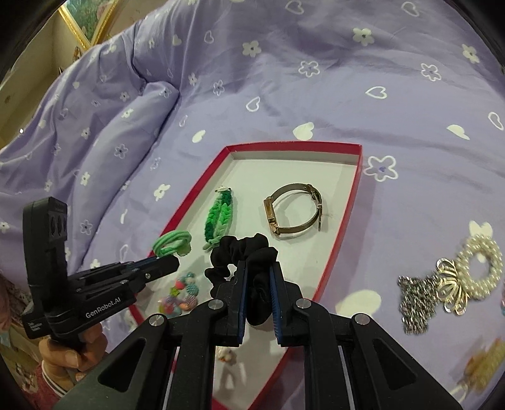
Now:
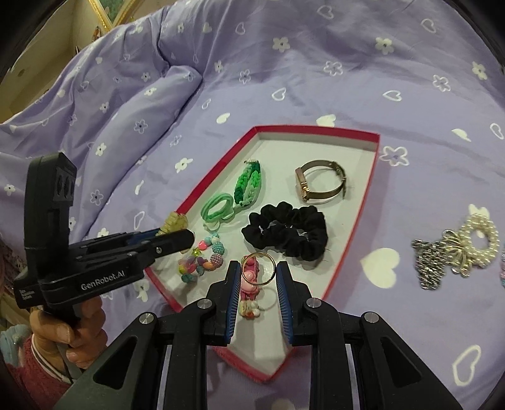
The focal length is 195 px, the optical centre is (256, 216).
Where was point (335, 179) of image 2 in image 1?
[311, 204]
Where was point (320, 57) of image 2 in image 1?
[294, 57]
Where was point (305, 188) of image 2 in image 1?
[274, 223]
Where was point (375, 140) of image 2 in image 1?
[356, 152]
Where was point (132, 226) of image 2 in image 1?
[119, 258]
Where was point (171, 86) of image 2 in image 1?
[147, 105]
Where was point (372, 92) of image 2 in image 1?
[354, 91]
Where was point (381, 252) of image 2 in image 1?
[359, 295]
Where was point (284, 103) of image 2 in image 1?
[259, 114]
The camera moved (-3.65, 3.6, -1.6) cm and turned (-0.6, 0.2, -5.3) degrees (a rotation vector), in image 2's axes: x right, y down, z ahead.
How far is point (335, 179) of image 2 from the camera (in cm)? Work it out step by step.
In image 1: (311, 204)
Lens distortion: too large to triangulate
Depth ≈ 21.8 cm
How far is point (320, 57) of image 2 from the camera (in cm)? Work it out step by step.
In image 1: (294, 57)
Lens distortion: too large to triangulate
Depth ≈ 30.5 cm
